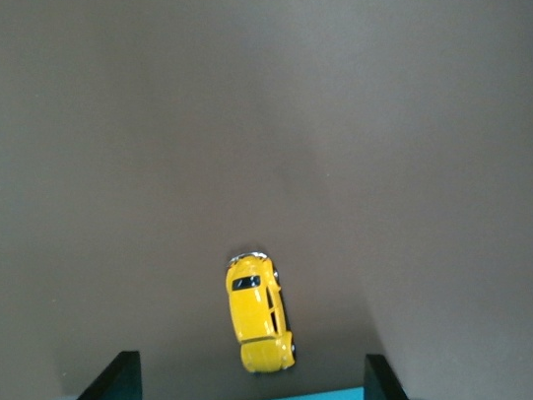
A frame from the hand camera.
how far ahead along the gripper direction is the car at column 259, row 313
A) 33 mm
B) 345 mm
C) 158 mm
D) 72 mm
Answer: C)
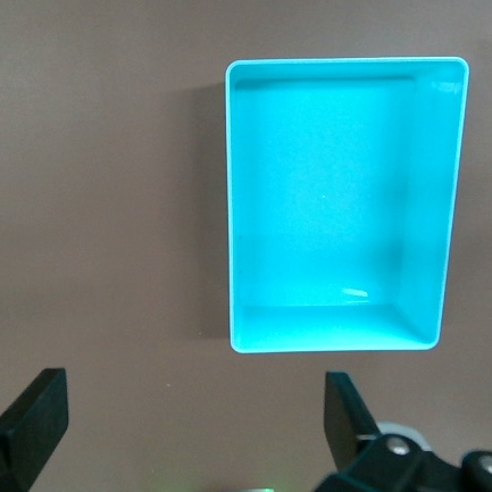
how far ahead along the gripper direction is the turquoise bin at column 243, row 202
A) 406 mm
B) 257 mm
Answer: A)
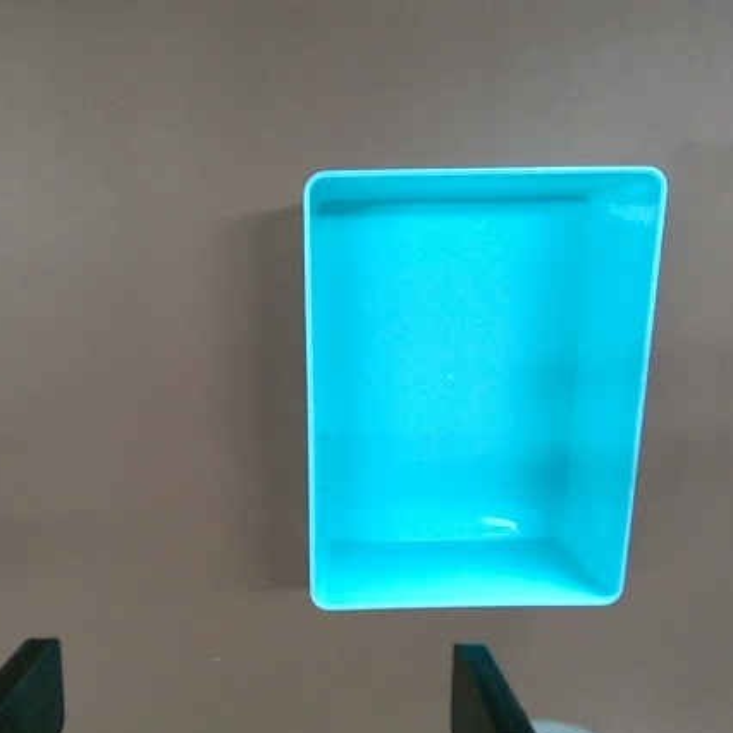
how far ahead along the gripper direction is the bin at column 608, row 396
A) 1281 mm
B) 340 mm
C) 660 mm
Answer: B)
